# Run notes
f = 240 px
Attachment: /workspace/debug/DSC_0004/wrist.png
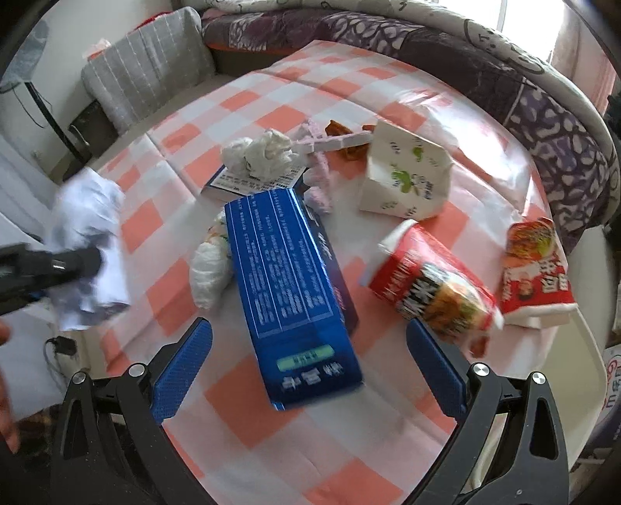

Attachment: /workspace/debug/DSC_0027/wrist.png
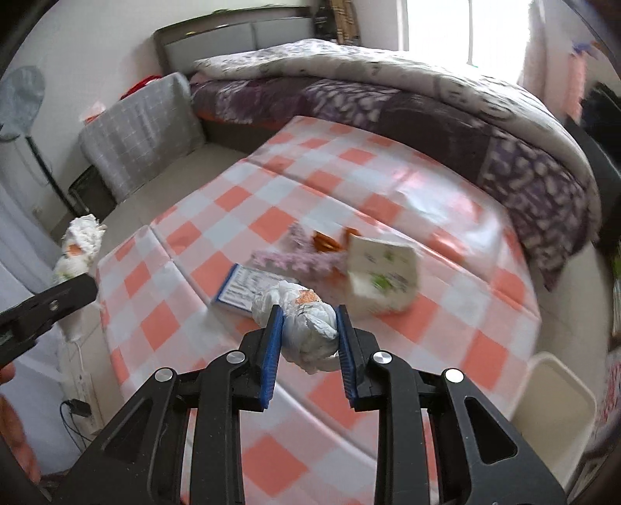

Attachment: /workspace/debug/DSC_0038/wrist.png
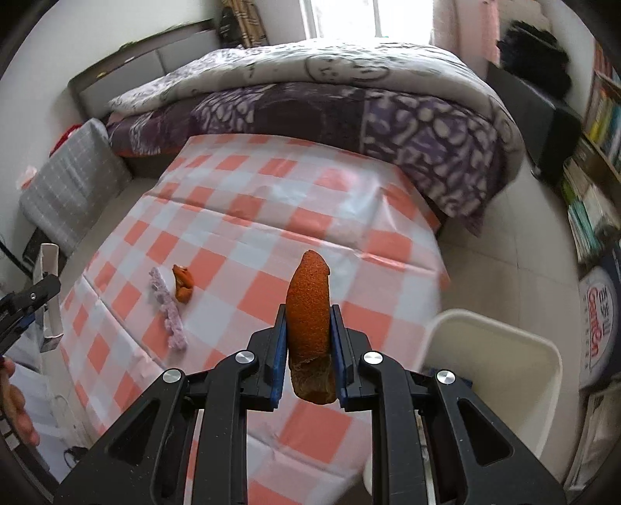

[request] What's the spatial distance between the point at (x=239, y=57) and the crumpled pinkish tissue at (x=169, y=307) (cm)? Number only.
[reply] 189.5
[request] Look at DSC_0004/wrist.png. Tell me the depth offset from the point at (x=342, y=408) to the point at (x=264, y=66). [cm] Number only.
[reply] 59.9
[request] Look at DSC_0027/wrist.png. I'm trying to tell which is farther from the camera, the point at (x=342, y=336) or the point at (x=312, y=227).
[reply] point at (x=312, y=227)
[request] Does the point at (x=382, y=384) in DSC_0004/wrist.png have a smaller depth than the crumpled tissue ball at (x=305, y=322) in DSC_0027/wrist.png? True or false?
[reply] false
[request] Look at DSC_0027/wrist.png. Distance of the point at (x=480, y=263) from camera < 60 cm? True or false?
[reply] true
